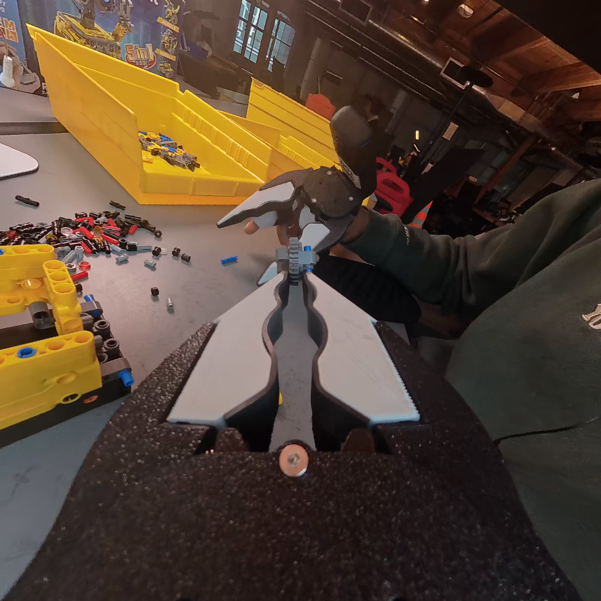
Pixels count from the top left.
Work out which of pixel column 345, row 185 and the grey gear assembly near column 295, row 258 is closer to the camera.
the grey gear assembly near column 295, row 258
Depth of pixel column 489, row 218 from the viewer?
roughly 133 inches
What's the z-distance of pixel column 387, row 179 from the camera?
roughly 45 inches
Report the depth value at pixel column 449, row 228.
roughly 134 inches
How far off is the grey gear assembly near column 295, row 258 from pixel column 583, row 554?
roughly 9 inches
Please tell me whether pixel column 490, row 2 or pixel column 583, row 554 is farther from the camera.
pixel column 490, row 2
